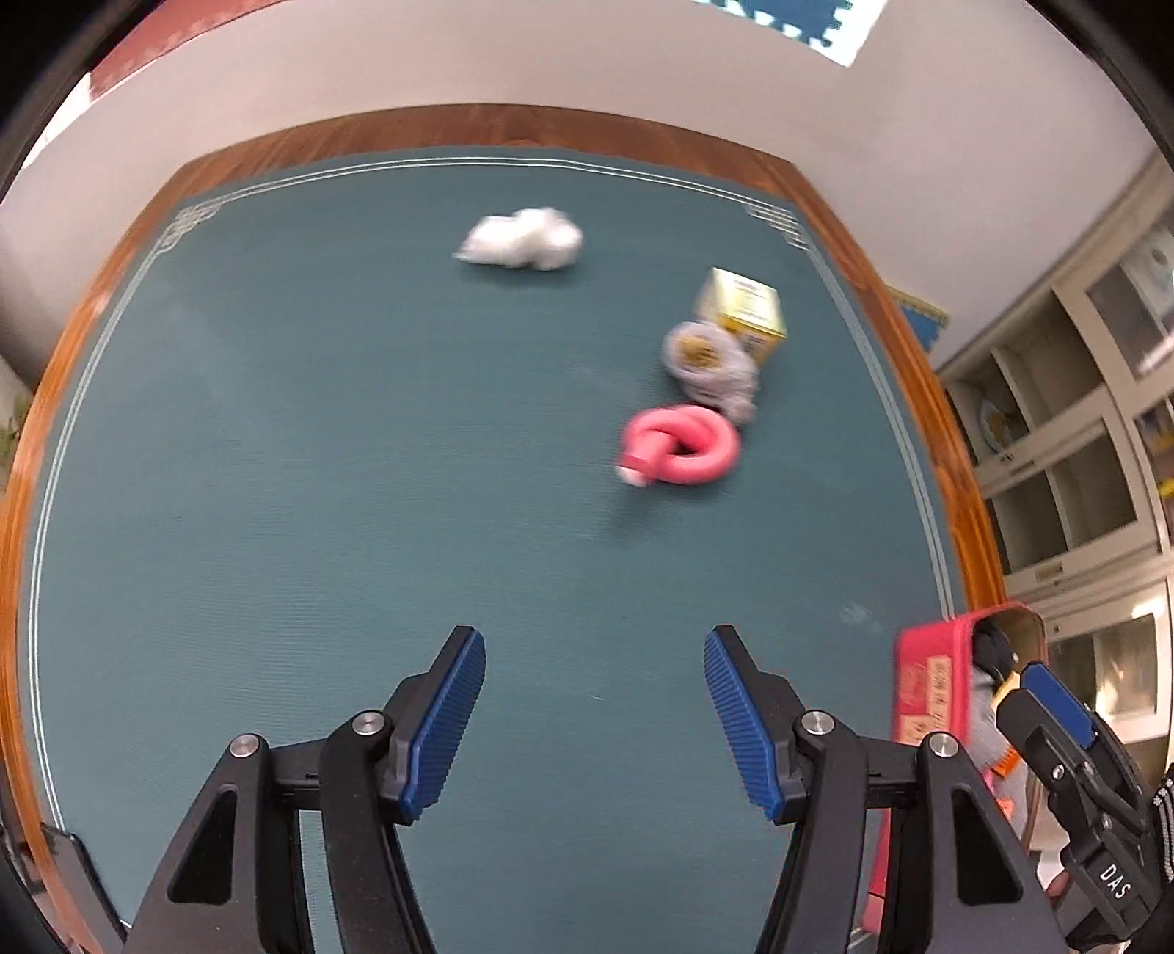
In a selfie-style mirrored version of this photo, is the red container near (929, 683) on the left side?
yes

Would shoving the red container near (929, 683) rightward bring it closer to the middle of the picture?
no

